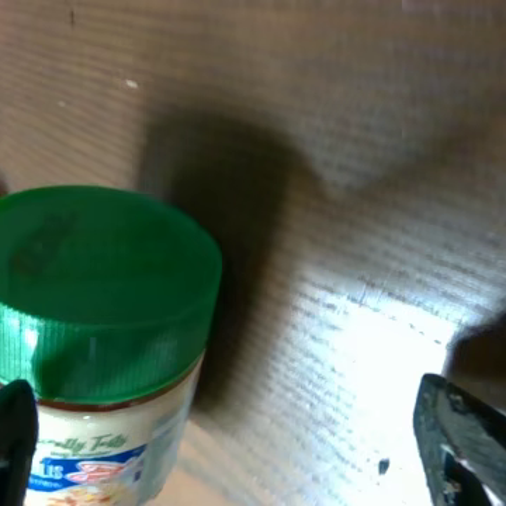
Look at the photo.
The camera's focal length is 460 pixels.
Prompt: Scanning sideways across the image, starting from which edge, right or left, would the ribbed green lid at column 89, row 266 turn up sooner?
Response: left

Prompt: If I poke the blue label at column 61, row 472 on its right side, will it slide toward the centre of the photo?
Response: no

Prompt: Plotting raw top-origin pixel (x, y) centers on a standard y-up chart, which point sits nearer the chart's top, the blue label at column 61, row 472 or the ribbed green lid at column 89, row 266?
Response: the blue label

